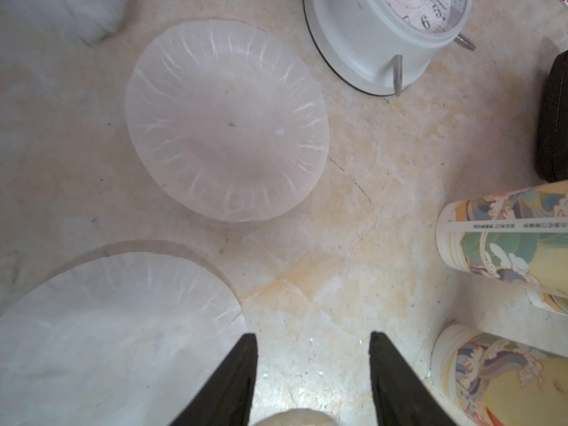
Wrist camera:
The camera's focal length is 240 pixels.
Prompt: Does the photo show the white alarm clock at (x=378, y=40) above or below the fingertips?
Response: above

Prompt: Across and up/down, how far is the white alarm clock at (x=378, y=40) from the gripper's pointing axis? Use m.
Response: right 0.042, up 0.110

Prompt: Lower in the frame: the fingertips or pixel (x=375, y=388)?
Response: pixel (x=375, y=388)

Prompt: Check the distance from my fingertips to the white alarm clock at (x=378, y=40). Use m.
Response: 0.169

